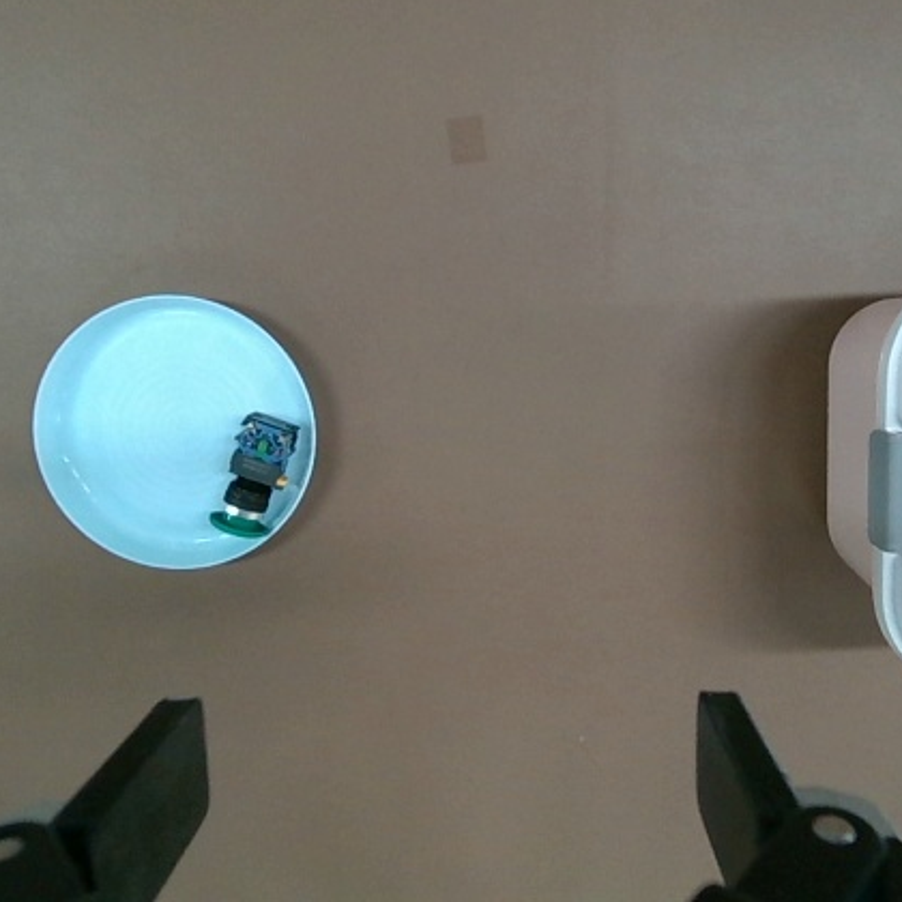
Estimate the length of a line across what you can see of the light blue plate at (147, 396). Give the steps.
Real size ≈ 18.3 cm
Edge pixels: (175, 297), (175, 568)
Size in the image = 568 - 297 = 271 px
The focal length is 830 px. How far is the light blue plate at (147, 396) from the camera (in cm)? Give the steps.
Distance from the camera = focal length · real size / size in the image = 830 · 18.3 / 271 = 56.0 cm
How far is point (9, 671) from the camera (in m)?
0.59
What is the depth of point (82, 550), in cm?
57.6
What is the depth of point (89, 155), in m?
0.54
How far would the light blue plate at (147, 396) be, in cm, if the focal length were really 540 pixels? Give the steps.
Distance from the camera = focal length · real size / size in the image = 540 · 18.3 / 271 = 36.5 cm
